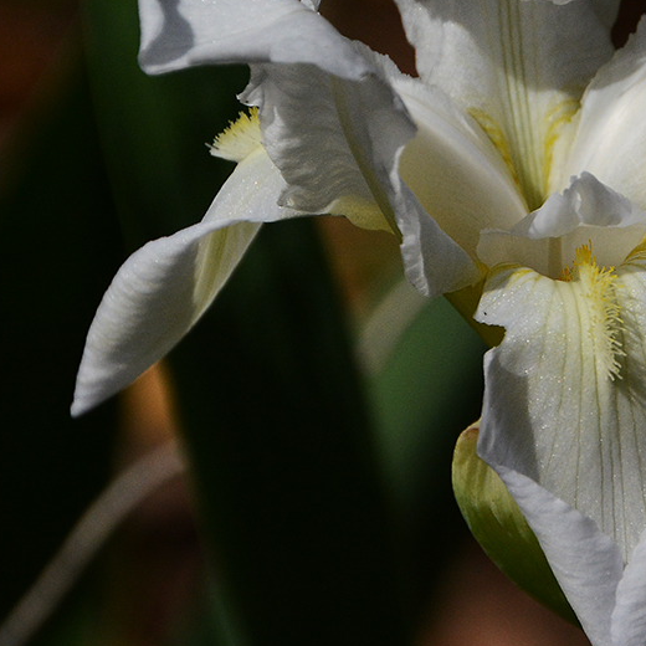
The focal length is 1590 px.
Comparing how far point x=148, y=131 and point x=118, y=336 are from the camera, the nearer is point x=118, y=336.
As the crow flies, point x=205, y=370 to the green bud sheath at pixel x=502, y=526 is 5.0 cm.
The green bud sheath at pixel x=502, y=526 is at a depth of 17.8 cm.
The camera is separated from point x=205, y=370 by 20.7 cm.
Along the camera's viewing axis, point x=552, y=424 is 16.7 cm out.
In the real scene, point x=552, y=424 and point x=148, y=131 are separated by 7.7 cm, point to point.
